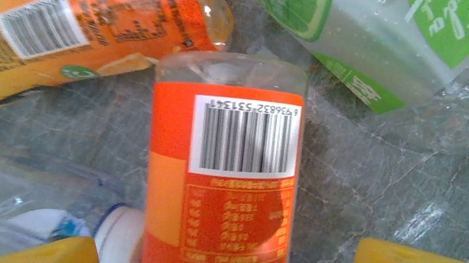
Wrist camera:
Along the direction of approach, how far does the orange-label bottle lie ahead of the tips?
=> The orange-label bottle is 7 mm ahead.
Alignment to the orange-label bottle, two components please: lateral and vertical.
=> You'd go 1 mm to the left and 10 mm up.
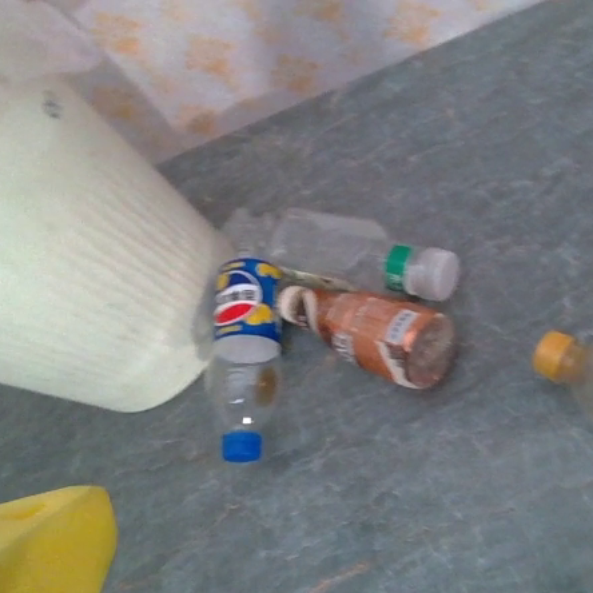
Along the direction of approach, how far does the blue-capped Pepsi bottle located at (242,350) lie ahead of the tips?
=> The blue-capped Pepsi bottle located at (242,350) is 306 mm ahead.
